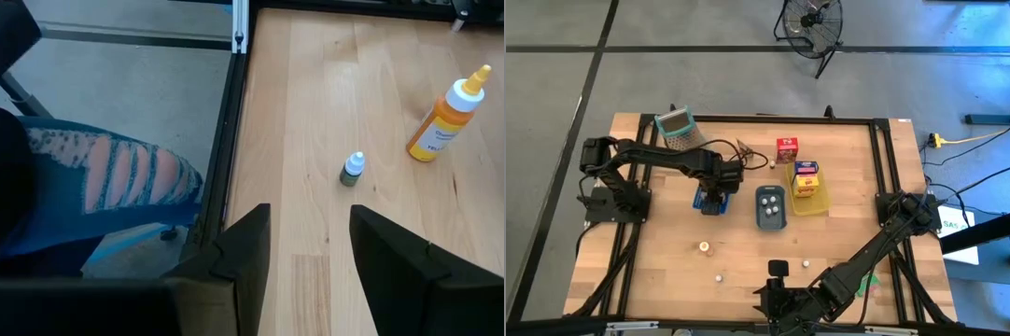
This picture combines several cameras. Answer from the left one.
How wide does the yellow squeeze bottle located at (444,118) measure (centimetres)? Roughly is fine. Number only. 3
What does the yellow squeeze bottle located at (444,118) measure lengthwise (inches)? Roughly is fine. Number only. 5
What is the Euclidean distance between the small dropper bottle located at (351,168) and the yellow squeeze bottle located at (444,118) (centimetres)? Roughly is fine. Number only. 10
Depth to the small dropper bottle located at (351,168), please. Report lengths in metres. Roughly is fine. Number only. 0.29
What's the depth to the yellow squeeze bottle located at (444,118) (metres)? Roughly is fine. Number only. 0.28
